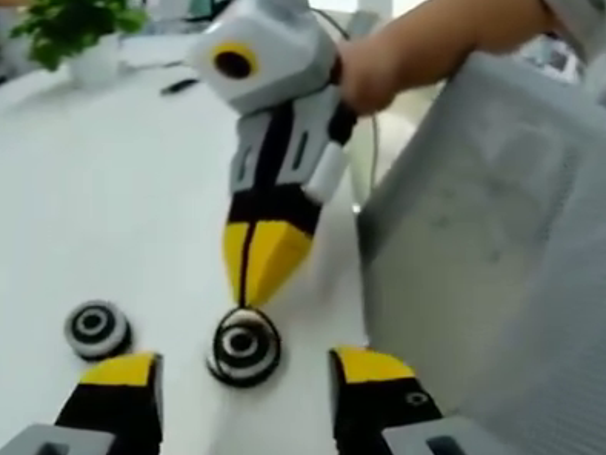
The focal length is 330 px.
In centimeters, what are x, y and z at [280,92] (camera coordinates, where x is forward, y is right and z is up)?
(18.6, -1.2, 8.1)

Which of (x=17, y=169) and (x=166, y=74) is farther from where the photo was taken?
(x=166, y=74)

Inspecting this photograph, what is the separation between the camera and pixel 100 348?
0.499 ft

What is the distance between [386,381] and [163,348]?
14.7 centimetres

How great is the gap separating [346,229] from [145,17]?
701 millimetres

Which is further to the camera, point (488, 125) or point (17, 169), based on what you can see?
point (17, 169)

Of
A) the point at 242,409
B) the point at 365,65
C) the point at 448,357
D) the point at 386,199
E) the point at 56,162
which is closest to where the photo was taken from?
the point at 242,409

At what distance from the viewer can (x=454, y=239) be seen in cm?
23.0

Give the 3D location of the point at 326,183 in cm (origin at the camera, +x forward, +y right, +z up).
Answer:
(17.0, 1.3, 2.3)

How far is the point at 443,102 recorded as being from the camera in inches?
9.86

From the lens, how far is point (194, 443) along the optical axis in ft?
0.455

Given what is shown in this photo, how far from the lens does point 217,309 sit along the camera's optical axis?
8.32 inches

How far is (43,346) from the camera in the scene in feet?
0.509

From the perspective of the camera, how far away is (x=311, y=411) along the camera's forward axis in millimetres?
166

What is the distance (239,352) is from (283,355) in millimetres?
34

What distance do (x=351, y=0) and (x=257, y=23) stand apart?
5.225m

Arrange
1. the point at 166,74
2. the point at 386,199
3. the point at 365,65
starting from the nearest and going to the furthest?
the point at 365,65 → the point at 386,199 → the point at 166,74

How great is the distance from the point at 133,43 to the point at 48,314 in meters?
1.590

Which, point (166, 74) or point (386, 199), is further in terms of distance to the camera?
point (166, 74)

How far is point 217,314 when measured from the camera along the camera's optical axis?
20.8 centimetres

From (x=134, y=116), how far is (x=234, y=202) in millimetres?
403

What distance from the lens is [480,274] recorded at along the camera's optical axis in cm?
20.0

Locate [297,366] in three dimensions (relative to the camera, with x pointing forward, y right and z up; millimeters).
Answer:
(187, -1, -85)
